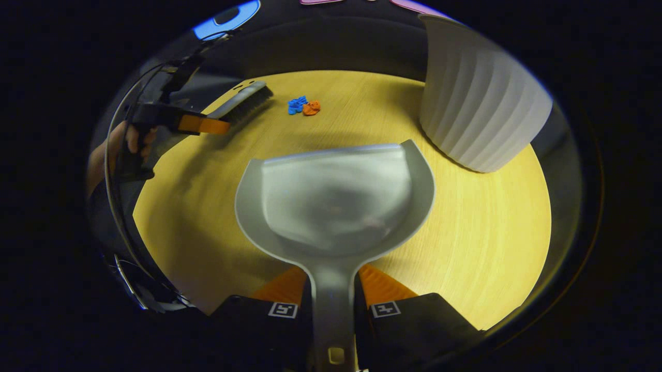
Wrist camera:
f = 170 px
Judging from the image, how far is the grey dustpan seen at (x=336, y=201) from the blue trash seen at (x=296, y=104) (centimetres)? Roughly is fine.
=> The real-world distance between the grey dustpan seen at (x=336, y=201) and the blue trash seen at (x=296, y=104) is approximately 22 centimetres.
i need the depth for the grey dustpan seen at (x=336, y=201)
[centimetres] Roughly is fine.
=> Relative to the camera, the grey dustpan seen at (x=336, y=201) sits at a depth of 17 centimetres.
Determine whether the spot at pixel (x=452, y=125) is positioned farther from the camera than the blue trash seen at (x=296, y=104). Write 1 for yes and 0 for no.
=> 0
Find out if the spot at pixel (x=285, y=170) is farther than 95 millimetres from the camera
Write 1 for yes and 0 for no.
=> 1
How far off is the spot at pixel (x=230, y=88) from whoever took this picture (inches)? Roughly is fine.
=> From the viewpoint of this photo, the spot at pixel (x=230, y=88) is 17 inches away.
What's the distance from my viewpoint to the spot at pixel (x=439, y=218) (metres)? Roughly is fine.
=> In this image, the depth of the spot at pixel (x=439, y=218) is roughly 0.16 metres.
